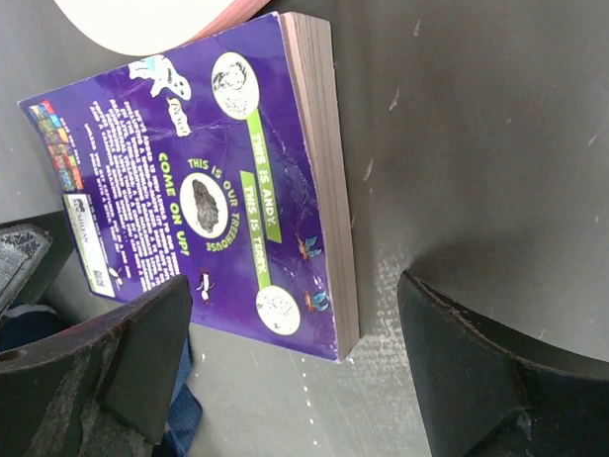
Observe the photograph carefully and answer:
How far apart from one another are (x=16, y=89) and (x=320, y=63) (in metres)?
0.275

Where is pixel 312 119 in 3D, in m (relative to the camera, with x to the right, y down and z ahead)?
(0.003, -0.037, 0.132)

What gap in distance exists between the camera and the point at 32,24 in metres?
0.254

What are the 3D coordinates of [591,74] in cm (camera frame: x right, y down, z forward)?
(7.9, -4.3, 10.6)

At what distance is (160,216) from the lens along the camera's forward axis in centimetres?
19.4

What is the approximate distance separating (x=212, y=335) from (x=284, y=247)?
0.352 ft

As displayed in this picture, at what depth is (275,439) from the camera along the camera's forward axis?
0.738 ft

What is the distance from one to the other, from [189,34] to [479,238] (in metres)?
0.130

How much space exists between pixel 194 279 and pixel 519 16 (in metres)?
0.169

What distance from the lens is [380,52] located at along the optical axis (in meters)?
0.136

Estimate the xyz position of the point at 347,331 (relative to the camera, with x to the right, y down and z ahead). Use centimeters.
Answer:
(1.8, 4.3, 16.0)

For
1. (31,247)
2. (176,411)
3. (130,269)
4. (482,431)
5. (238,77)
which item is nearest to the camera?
(482,431)

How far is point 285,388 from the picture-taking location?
0.684 ft

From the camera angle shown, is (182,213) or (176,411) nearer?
(182,213)

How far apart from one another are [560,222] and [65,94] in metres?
0.231

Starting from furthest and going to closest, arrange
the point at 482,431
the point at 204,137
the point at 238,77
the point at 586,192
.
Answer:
the point at 204,137, the point at 238,77, the point at 586,192, the point at 482,431

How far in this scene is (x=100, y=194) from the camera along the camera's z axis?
0.220 m

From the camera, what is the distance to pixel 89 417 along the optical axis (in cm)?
7.6

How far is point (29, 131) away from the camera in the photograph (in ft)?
0.967

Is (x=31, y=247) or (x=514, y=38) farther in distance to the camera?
(x=31, y=247)

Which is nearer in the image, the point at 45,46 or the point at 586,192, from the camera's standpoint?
the point at 586,192

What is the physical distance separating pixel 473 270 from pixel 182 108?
131 mm

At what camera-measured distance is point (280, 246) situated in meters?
0.156
